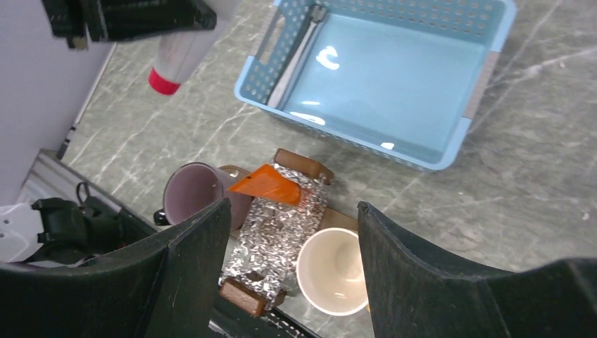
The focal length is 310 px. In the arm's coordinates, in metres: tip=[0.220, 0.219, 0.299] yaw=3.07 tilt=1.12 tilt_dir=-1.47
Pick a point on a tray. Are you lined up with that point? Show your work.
Tray: at (386, 88)
Going straight down, the gripper lands at: (374, 225)
Gap right in the image ≈ 0.029 m
Gap up in the image ≈ 0.194 m
Image right, in the arm's axes = (cos(yaw), sin(yaw)) = (cos(3.07), sin(3.07)) = (-0.997, 0.072)
Image up, in the arm's axes = (-sin(yaw), cos(yaw)) = (-0.072, -0.997)
Move = gap right × image right + gap up × image up = 0.029 × (-0.997, 0.072) + 0.194 × (-0.072, -0.997) = (-0.043, -0.191) m
Target = tip + move = (0.220, 0.219) + (-0.043, -0.191) = (0.177, 0.028) m
Length of the move = √((-0.043)² + (-0.191)²) = 0.196 m
Lined up (within 0.02 m)? 0.196 ≥ 0.02, so no
